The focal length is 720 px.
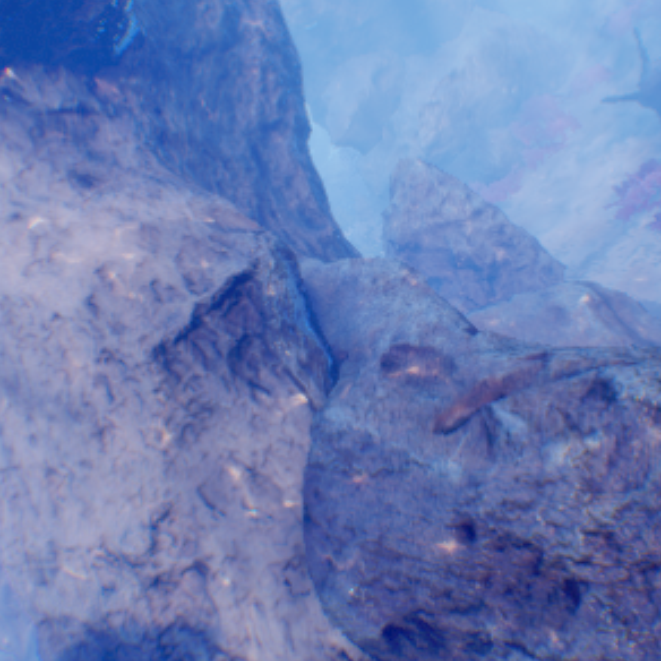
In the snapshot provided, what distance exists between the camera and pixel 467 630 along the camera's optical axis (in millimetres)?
5463

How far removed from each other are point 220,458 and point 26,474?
1960mm

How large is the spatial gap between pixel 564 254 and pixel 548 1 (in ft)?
67.5

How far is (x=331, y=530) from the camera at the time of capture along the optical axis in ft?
21.3

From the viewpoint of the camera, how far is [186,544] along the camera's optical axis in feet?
22.9

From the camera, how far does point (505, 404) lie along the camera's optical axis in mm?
5582

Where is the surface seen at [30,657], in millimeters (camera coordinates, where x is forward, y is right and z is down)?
(11316, -4157, 4571)

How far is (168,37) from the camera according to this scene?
984cm

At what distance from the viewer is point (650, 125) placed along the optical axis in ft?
56.8

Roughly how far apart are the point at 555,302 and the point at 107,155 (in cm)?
642

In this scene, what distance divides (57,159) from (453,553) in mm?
5743

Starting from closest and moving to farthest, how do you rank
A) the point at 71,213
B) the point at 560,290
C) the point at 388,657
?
the point at 388,657, the point at 71,213, the point at 560,290

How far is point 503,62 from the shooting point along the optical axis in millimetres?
22121

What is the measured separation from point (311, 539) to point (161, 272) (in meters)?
2.90

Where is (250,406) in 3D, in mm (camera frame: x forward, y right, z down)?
(7134, -722, 692)

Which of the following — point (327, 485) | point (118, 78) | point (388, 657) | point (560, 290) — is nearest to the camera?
point (388, 657)

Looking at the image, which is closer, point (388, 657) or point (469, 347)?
point (388, 657)

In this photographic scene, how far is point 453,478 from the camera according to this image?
564cm

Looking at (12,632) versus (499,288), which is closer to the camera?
(12,632)

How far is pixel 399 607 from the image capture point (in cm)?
591

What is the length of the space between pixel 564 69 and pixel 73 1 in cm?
2064

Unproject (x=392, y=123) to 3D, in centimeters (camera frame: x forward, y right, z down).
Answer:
(2244, 205, -663)

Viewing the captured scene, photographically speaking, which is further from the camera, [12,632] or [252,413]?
[12,632]
